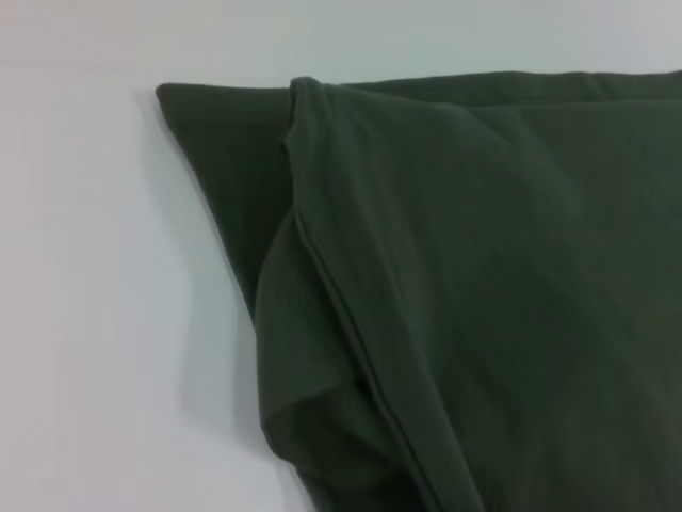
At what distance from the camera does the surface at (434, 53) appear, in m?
About 0.348m
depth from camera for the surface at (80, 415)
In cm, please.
About 20.0cm
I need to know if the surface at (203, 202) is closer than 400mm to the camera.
Yes
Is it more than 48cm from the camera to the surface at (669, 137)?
No
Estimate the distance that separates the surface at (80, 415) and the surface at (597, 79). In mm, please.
About 327mm
